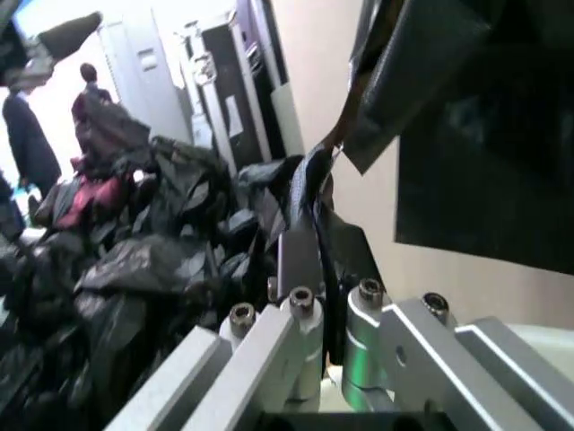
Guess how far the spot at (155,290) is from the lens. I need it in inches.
Approximately 24.7 inches
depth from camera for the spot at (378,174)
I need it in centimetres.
Approximately 56.2 centimetres
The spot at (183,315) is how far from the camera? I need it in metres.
Approximately 0.638 metres
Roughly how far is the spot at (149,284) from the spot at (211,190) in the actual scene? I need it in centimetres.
Approximately 30.9 centimetres
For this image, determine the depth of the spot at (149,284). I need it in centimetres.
Approximately 62.7 centimetres
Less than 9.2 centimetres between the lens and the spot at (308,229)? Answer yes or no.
No
